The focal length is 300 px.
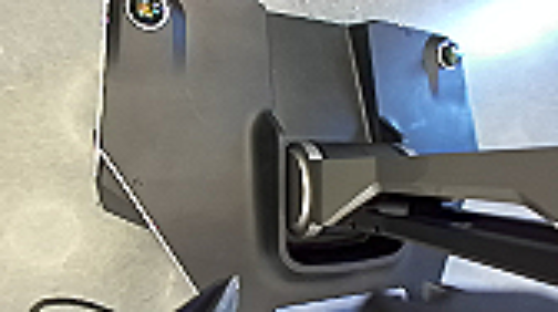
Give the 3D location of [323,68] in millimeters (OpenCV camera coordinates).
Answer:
(81, -159, 541)

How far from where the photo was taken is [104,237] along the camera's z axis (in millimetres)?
653

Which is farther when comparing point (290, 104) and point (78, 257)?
point (78, 257)

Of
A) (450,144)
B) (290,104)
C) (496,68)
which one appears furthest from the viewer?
(496,68)

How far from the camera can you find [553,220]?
0.181 metres

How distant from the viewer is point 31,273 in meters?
0.610

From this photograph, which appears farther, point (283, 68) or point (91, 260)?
point (91, 260)

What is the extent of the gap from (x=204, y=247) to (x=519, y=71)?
131.6cm

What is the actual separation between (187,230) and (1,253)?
0.496 m

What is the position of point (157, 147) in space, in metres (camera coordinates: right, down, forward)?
(-0.156, -0.011, 0.387)

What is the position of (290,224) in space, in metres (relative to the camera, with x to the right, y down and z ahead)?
(0.015, 0.087, 0.385)

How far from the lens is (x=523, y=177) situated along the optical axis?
0.634 ft

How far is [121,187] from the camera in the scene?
1.234 ft

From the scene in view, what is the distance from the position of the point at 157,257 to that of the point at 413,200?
1.922 ft

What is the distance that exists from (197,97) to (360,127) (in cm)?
28.9

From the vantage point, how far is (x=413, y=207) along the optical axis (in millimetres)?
311

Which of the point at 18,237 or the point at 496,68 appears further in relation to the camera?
the point at 496,68

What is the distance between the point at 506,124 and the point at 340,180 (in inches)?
42.87

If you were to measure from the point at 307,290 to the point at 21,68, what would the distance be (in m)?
0.698

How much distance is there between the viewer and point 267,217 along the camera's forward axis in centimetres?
40.2

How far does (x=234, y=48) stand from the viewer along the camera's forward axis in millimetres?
443

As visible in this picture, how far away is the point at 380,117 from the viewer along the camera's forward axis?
520 mm

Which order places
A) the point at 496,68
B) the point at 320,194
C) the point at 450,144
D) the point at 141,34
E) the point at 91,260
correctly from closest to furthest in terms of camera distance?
1. the point at 320,194
2. the point at 141,34
3. the point at 450,144
4. the point at 91,260
5. the point at 496,68
